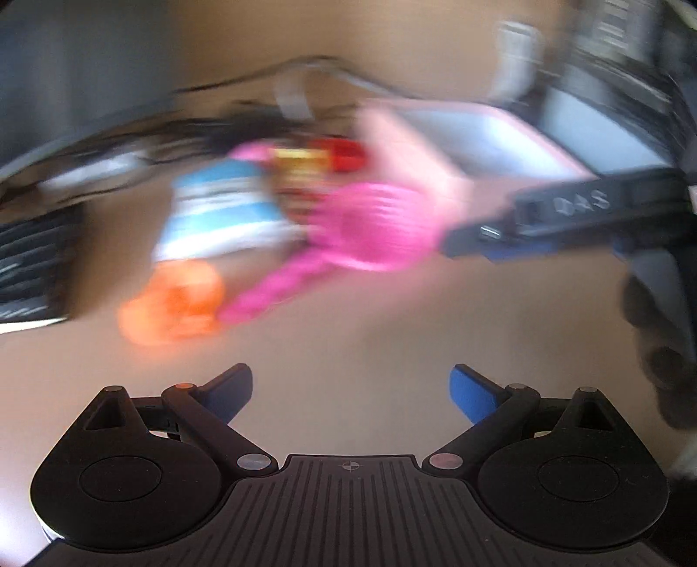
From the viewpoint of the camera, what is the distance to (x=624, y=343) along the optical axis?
201mm

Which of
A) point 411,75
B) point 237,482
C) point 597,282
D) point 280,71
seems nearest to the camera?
point 237,482

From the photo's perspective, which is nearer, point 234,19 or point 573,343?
point 573,343

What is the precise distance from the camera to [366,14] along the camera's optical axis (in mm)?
321

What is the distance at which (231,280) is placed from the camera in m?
0.23

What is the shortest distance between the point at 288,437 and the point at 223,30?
0.45 m

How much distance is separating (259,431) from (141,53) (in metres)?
0.33

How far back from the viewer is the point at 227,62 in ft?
1.09

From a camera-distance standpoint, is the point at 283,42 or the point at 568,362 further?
the point at 283,42

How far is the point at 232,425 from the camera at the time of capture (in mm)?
158

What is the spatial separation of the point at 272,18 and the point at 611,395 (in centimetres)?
53.1

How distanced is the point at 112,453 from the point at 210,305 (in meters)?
0.15

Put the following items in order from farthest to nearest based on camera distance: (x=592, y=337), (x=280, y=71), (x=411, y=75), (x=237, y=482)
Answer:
(x=411, y=75)
(x=280, y=71)
(x=592, y=337)
(x=237, y=482)

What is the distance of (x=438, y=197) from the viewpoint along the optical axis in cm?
23.5

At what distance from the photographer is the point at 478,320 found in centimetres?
21.2

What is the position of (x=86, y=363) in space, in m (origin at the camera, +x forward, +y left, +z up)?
(0.168, 0.185, -0.052)

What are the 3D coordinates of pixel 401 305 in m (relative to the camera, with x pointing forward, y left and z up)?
(0.217, -0.035, -0.011)

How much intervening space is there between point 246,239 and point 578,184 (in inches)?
7.97

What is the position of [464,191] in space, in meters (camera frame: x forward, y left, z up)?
(0.218, -0.083, 0.070)

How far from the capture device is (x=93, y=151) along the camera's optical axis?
308 millimetres

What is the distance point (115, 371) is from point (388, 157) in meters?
0.29

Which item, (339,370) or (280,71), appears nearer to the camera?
(339,370)

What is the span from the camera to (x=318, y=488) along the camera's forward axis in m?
0.05
